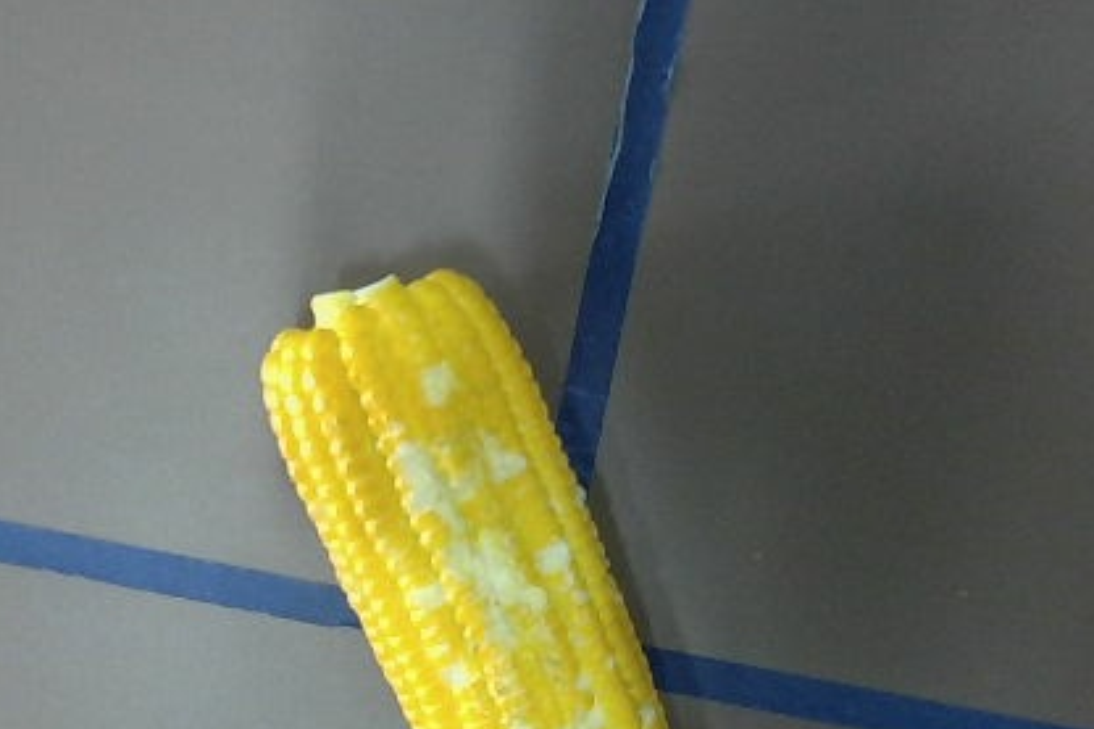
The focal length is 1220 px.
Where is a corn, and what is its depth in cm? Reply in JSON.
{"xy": [485, 680], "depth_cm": 22.8}
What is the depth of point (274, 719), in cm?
27.9
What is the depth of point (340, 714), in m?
0.28
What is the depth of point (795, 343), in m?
0.26
